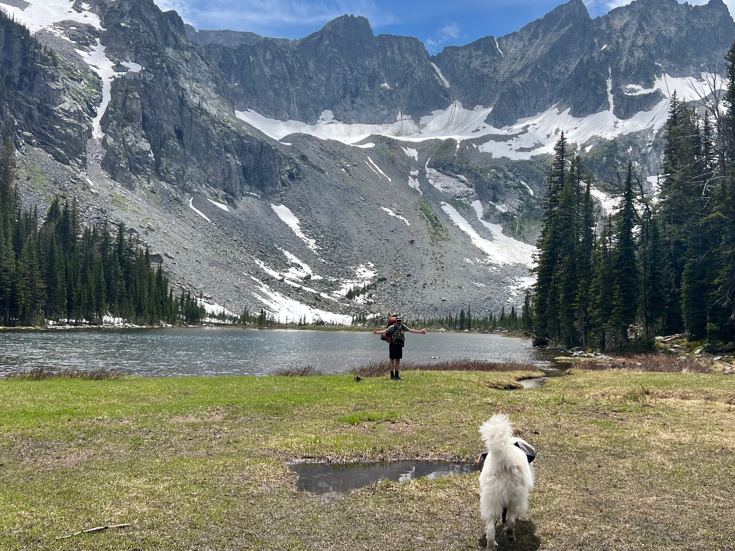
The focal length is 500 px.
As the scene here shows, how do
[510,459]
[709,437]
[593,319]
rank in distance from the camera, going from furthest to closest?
[593,319] > [709,437] > [510,459]

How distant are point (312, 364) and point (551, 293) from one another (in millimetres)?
39278

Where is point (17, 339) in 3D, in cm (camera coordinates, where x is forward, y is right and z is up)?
(7286, -4725, -878)

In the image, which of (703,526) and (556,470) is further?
(556,470)

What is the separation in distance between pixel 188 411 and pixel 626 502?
1356cm

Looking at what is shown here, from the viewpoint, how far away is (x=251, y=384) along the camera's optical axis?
23.8 meters

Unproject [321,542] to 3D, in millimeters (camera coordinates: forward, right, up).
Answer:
(7373, -645, -3931)

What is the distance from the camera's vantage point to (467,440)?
13450 millimetres

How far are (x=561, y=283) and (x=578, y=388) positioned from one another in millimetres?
45838

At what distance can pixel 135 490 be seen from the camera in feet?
31.2

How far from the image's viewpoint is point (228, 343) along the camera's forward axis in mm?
78941

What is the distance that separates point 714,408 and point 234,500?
16.3m

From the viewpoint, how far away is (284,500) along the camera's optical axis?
9.13 m

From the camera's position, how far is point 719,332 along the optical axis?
42.0m

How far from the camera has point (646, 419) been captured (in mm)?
15317

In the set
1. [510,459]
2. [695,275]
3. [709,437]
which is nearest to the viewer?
[510,459]

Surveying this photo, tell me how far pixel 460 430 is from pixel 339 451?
410cm

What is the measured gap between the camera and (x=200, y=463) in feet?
36.9

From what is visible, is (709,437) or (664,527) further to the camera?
(709,437)

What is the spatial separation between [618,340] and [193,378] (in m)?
45.6

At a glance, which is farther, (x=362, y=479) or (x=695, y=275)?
(x=695, y=275)

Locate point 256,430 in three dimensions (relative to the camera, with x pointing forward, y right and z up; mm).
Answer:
(14668, -3126, -4469)

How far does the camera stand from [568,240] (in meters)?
66.9
